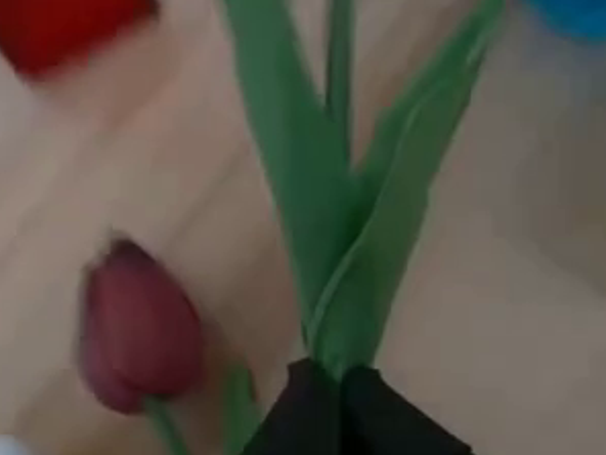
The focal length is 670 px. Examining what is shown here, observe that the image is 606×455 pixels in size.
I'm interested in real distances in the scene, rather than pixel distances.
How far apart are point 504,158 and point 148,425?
132mm

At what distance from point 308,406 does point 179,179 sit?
13.9cm

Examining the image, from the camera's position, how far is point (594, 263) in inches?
7.47

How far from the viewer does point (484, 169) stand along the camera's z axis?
201mm

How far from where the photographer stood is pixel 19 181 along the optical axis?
8.65 inches

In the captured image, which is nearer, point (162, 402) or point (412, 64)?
point (162, 402)

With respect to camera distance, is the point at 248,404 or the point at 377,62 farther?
the point at 377,62

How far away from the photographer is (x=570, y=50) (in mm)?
208

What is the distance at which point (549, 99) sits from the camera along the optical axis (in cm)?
20.5

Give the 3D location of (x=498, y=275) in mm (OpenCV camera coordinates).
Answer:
(56, 14, 192)

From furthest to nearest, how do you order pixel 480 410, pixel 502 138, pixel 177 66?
pixel 177 66 > pixel 502 138 > pixel 480 410

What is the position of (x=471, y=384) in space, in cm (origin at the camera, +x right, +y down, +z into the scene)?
(4.7, 4.4, 18.5)

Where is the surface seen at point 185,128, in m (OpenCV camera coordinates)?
(-0.038, -0.032, 0.217)

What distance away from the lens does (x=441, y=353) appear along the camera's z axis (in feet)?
0.617

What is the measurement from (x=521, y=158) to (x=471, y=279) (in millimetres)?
39

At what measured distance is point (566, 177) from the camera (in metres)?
0.198

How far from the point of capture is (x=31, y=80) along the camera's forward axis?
22.9 cm

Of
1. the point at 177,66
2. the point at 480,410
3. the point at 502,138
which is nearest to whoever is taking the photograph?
the point at 480,410

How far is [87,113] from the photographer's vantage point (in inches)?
8.79

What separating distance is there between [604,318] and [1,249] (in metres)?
0.186

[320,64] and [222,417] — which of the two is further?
[320,64]

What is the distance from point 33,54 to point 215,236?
0.081 meters

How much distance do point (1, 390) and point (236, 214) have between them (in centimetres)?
9.2
